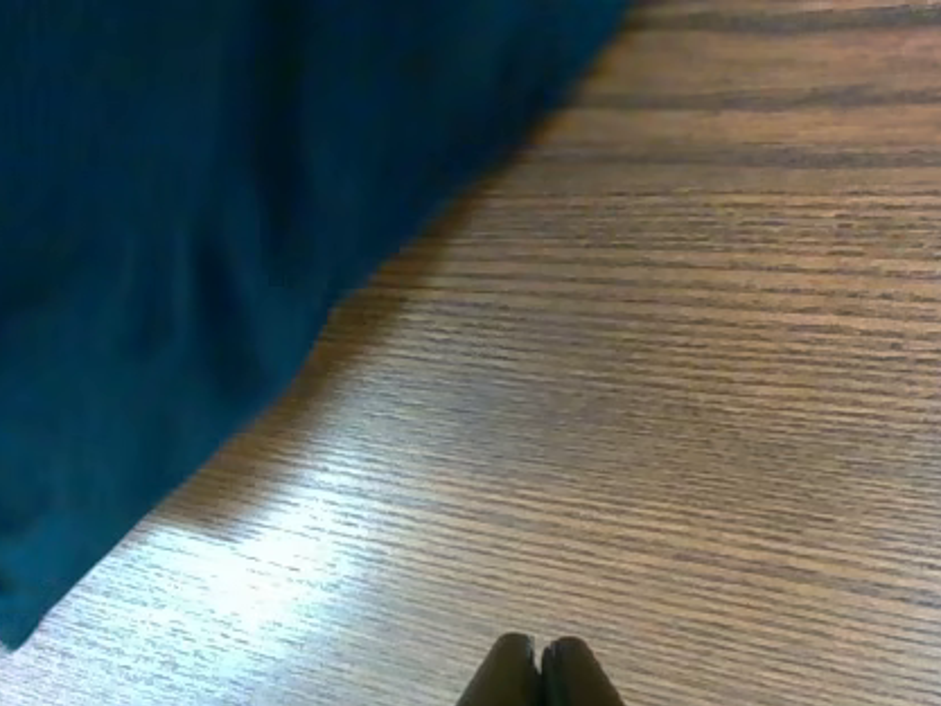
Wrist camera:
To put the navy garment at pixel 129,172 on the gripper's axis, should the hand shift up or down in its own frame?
up

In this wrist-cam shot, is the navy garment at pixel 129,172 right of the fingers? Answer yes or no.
no

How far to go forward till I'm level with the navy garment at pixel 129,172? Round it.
about 8 cm

